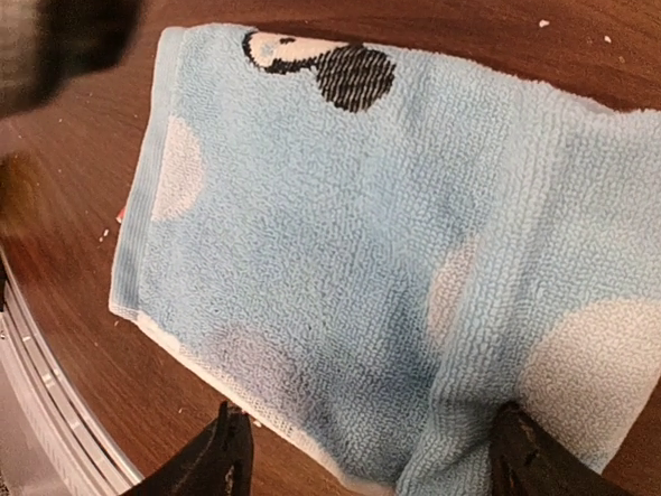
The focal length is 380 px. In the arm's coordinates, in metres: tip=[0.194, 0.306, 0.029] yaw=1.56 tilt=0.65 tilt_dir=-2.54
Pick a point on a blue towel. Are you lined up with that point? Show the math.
Blue towel: pixel (387, 243)
Where the gripper would land if lowered vertically: (380, 418)
Gap right in the picture ≈ 0.003 m
Gap up in the picture ≈ 0.050 m
Picture right, in the arm's axes = (cos(yaw), sin(yaw)) = (cos(1.56), sin(1.56)) = (0.011, 1.000)
Picture up, in the arm's axes = (-sin(yaw), cos(yaw)) = (-1.000, 0.011)
Move = gap right × picture right + gap up × picture up = 0.003 × (0.011, 1.000) + 0.050 × (-1.000, 0.011) = (-0.050, 0.004) m
Goal = tip + move = (0.194, 0.306) + (-0.050, 0.004) = (0.144, 0.310) m
Length of the move = √((-0.050)² + 0.004²) = 0.050 m
Lined up (within 0.02 m)? 0.050 ≥ 0.02, so no
